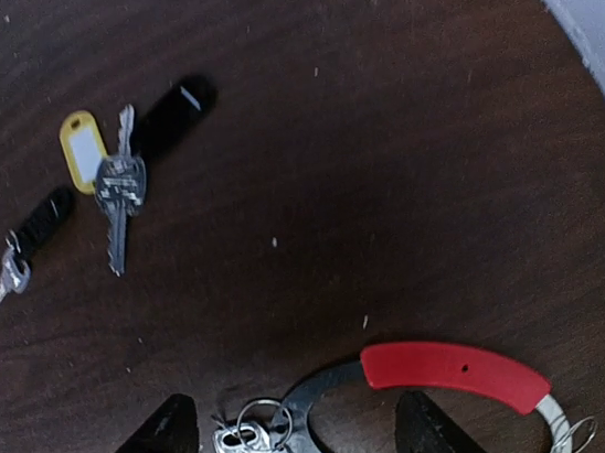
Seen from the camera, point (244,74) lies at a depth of 16.0 cm.
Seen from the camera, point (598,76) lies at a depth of 13.9 cm.
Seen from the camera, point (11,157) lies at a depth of 17.6 cm.
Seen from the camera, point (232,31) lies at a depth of 16.5 cm.
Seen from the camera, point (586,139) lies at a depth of 13.6 cm.
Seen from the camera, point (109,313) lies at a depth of 15.5 cm.
